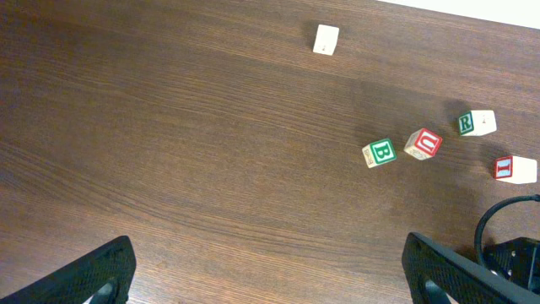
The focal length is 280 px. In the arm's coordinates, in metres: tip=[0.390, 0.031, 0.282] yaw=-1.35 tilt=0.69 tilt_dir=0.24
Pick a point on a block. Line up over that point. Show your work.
Block: pixel (516, 168)
Going straight down, the gripper lands at: (272, 225)
Offset right in the image ≈ 0.324 m
Offset up in the image ≈ 0.078 m
Image right, in the arm's axes = (cos(yaw), sin(yaw)) = (cos(-1.35), sin(-1.35)) = (0.219, -0.976)
Image up, in the arm's axes = (-sin(yaw), cos(yaw)) = (0.976, 0.219)
Move = offset right × image right + offset up × image up = 0.324 × (0.219, -0.976) + 0.078 × (0.976, 0.219) = (0.147, -0.299) m
Goal = tip + move = (0.390, 0.031) + (0.147, -0.299) = (0.537, -0.268) m
Distance to move = √(0.147² + (-0.299)²) = 0.333 m
Lined up before the move (within 0.02 m)? 0.333 ≥ 0.02, so no
